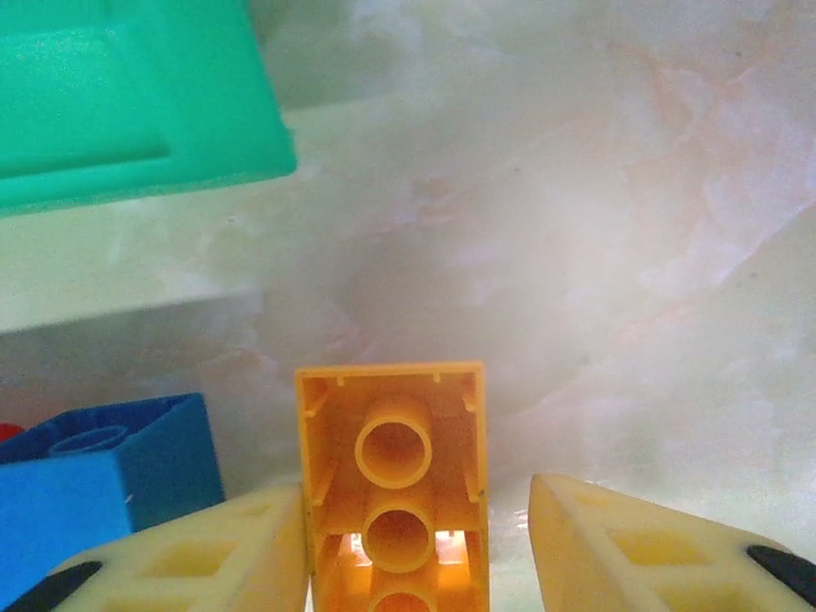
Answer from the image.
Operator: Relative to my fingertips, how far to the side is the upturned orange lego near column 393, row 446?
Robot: 0.005 meters left
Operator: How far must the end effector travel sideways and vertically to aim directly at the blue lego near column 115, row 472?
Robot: 0.048 meters left / 0.016 meters up
